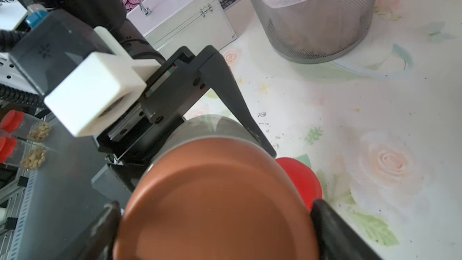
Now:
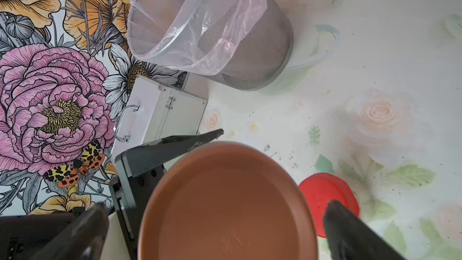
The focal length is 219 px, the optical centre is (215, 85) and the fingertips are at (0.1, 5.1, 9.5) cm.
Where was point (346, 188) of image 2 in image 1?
[318, 191]
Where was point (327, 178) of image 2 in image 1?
[306, 170]
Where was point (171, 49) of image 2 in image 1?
out of view
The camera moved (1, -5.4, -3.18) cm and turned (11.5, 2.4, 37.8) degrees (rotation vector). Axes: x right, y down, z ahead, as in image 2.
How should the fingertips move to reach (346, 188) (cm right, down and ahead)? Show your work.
Match in image 1: (318, 191)
Lens distortion: small
With the camera's turn undone = (318, 191) rotated by (-11.5, -2.4, -37.8) degrees = (376, 152)
Shift in y = 152 − 188 = -36 px
Pixels from centre = 152 − 85 = 67 px
Depth = (focal length × move down − pixels from centre × move ahead) / shift = (219 × (-5.4) − 67 × (-3.18)) / (-36) = (-1182.6 − (-213.06)) / (-36) = -969.54 / (-36) = 26.9 cm
Right of the camera ≈ 16.1 cm
Down from the camera ≈ 11.8 cm
From the fingertips = (right, down, depth) − fingertips = (16.1, 11.8, 26.9) − (0.1, 5.1, 9.5) = (16.0, 6.7, 17.4) cm
Between the fingers? no
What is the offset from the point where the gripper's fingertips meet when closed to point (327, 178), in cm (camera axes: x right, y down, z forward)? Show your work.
Match in image 1: (306, 170)
Lens distortion: small
With the camera's turn undone = (306, 170) rotated by (-11.5, -2.4, -37.8) degrees = (350, 142)
Shift in y = 142 − 178 = -36 px
Pixels from centre = 142 − 85 = 57 px
Depth = (focal length × move down − pixels from centre × move ahead) / shift = (219 × (-5.4) − 57 × (-3.18)) / (-36) = (-1182.6 − (-181.26)) / (-36) = -1001.34 / (-36) = 27.8 cm
Right of the camera ≈ 14.2 cm
Down from the camera ≈ 11.1 cm
From the fingertips = (right, down, depth) − fingertips = (14.2, 11.1, 27.8) − (0.1, 5.1, 9.5) = (14.1, 6.0, 18.3) cm
Between the fingers? no
